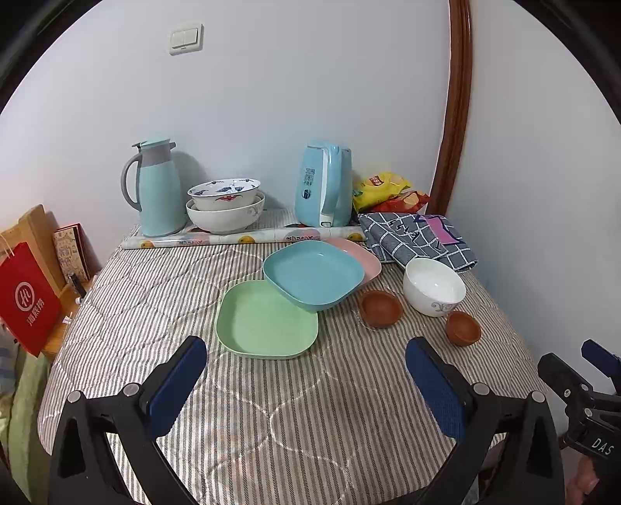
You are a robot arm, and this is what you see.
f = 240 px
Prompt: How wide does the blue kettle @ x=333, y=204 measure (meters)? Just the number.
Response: 0.132

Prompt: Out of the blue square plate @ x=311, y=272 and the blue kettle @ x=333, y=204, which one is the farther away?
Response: blue kettle

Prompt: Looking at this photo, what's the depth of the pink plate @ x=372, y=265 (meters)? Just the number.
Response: 0.461

